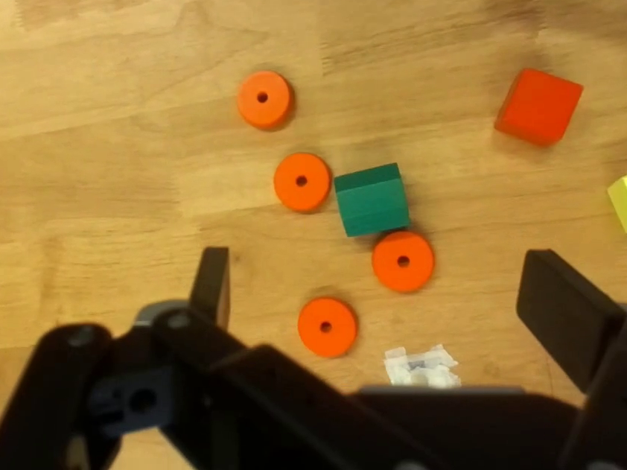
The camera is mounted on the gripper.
| the green block at pixel (370, 189) width | 37 mm |
| the orange disc at pixel (327, 318) width | 37 mm |
| true distance the orange block at pixel (539, 106) to the green block at pixel (370, 189) | 102 mm |
| the orange block at pixel (539, 106) z distance from camera | 300 mm |
